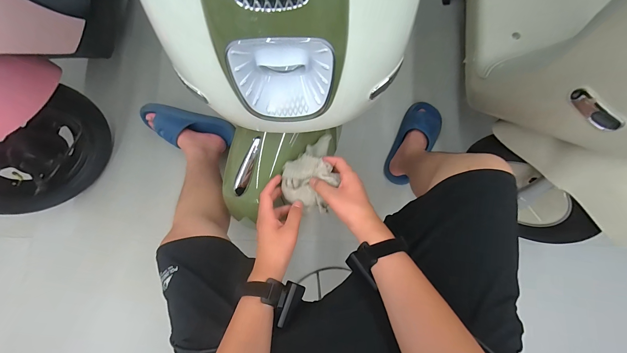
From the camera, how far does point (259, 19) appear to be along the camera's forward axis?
1.052 feet

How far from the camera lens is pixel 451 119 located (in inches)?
42.52

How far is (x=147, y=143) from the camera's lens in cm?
102.0

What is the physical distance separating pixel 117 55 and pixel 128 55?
1.75 inches

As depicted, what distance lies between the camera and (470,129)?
1003 millimetres

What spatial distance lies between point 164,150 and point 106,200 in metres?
0.27

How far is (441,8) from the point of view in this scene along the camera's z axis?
118.2cm

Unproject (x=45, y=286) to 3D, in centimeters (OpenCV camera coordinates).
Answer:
(-99.2, 40.6, 102.2)

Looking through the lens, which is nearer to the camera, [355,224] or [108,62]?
[355,224]

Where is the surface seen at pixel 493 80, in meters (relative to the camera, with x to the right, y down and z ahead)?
(0.439, -0.232, 0.671)

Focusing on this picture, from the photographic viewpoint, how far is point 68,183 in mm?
898

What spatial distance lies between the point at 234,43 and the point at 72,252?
1.13 meters

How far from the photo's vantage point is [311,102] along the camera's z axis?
399mm

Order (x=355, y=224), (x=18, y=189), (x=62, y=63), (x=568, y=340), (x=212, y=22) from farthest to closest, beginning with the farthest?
(x=568, y=340)
(x=62, y=63)
(x=18, y=189)
(x=355, y=224)
(x=212, y=22)

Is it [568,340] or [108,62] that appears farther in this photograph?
[568,340]

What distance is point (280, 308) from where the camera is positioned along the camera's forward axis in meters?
0.44

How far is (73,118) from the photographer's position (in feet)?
2.77

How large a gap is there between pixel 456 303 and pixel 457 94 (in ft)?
2.97

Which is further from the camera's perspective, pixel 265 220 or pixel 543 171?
pixel 543 171

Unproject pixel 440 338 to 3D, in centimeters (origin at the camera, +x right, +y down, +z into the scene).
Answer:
(14.8, 18.8, 32.0)

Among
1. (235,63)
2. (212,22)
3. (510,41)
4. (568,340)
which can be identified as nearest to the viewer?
(212,22)

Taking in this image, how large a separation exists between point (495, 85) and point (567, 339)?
1291 mm

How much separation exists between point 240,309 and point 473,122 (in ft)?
3.20
